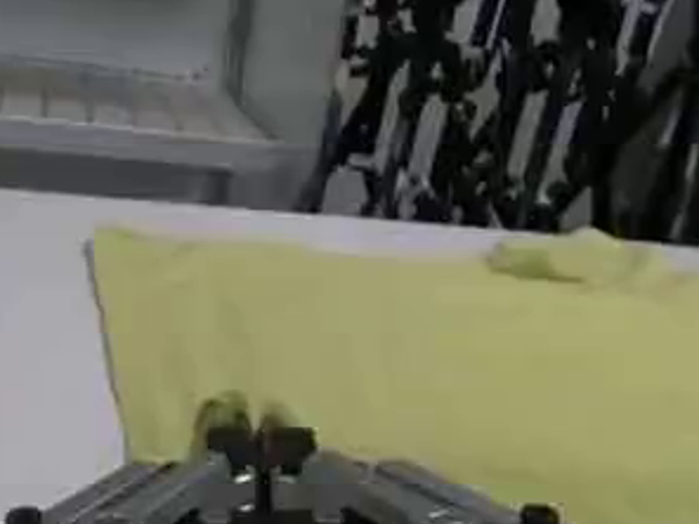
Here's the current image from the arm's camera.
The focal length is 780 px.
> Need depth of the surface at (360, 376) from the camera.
361 mm
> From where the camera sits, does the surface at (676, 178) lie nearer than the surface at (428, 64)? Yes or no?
No
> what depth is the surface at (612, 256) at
625 mm
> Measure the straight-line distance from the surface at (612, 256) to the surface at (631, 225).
980 mm
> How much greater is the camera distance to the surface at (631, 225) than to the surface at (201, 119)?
490 mm
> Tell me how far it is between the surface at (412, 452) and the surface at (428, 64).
925 mm
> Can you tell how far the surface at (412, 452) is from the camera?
313 mm
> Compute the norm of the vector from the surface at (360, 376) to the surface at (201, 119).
772 mm
